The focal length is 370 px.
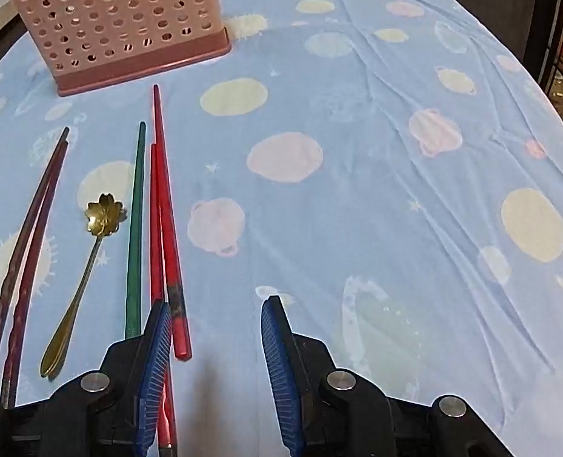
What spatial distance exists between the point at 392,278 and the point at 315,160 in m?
0.09

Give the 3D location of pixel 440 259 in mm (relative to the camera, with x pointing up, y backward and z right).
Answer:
(-17, -190, 86)

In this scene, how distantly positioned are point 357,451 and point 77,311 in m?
0.18

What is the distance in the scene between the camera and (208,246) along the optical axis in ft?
0.67

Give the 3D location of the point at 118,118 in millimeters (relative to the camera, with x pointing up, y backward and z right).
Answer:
(92, -282, -133)

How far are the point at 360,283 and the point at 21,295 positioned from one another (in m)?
0.20

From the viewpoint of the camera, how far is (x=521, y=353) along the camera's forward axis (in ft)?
0.51

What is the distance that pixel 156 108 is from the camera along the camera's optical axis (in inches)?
11.09

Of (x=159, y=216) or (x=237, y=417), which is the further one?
(x=159, y=216)

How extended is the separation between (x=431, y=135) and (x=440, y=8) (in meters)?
0.25

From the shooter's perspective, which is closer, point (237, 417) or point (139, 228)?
point (237, 417)

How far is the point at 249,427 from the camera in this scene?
149 millimetres

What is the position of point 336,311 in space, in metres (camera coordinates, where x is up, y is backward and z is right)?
(-0.040, -0.179, 0.027)

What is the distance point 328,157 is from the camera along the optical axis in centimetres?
23.7

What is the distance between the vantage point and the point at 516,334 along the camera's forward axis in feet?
0.53

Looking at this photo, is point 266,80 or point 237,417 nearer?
point 237,417

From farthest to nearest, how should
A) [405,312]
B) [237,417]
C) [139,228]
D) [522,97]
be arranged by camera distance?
[522,97] > [139,228] > [405,312] > [237,417]

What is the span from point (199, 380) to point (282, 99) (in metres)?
0.21

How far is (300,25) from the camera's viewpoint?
35.0cm

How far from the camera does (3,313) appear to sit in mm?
183

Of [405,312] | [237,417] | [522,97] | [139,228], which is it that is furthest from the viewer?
[522,97]

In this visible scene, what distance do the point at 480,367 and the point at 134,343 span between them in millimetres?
156

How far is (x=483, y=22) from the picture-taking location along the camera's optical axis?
2.732 ft
